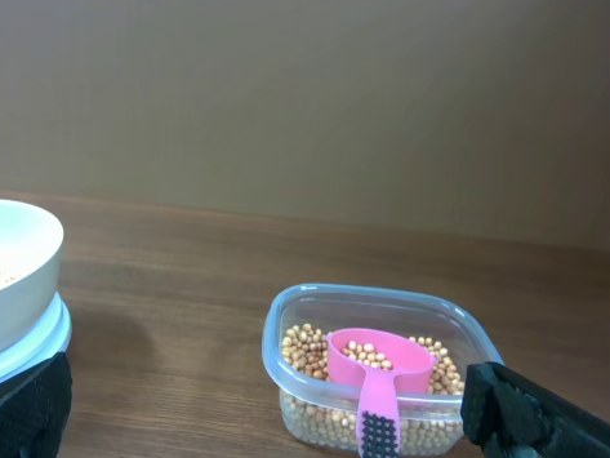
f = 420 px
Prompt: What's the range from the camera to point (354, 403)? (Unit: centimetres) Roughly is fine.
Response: Estimated at 24 centimetres.

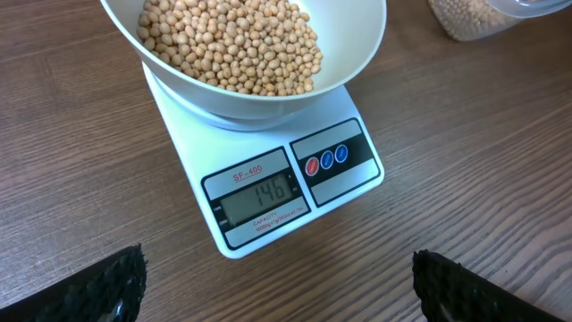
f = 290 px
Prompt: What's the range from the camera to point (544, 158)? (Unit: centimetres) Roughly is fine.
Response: Estimated at 33 centimetres.

